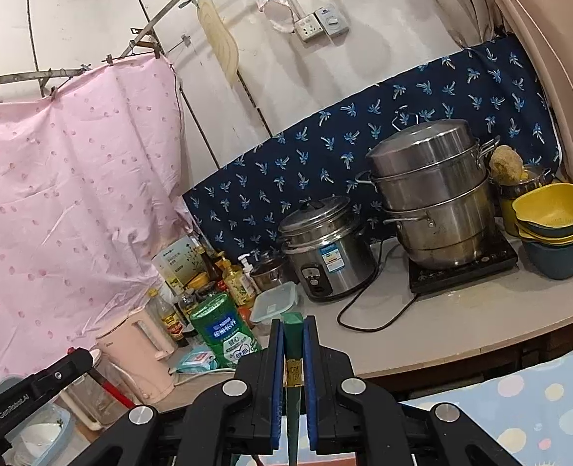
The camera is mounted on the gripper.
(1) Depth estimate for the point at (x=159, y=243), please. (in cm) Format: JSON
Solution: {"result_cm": 116.9}
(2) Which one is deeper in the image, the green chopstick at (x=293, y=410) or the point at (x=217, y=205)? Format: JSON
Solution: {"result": "point at (x=217, y=205)"}
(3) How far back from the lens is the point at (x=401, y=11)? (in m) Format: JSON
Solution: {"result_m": 0.827}
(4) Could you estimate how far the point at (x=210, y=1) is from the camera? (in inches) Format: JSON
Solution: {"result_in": 32.2}
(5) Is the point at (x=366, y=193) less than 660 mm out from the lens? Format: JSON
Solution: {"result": false}
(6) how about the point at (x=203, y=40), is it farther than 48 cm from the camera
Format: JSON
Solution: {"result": true}
